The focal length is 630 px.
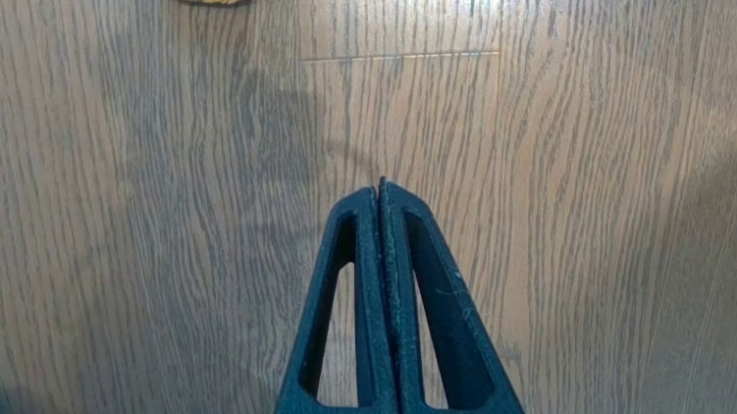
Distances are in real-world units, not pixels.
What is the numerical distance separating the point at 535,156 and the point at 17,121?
0.343 m

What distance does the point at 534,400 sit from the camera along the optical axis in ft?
1.520

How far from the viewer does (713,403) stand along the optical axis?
462 mm

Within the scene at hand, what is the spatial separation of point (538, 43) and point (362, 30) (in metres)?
0.108

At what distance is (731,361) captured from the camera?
453mm

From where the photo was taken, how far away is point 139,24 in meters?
0.393

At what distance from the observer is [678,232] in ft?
1.409

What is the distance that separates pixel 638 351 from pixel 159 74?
37.7 centimetres

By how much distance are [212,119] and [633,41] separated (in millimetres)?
266

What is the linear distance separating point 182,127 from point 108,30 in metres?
0.074

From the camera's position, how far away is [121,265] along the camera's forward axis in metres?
0.438

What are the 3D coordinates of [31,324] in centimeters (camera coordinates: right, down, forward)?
(-25.0, 8.7, 45.0)

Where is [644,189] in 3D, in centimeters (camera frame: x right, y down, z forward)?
(17.8, -1.1, 42.2)

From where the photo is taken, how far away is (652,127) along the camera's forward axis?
41.1cm

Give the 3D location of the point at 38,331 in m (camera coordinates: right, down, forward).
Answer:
(-0.246, 0.092, 0.452)

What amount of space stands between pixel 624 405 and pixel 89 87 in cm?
43.2

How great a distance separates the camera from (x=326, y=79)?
0.404 meters

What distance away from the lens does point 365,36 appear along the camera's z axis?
15.62 inches
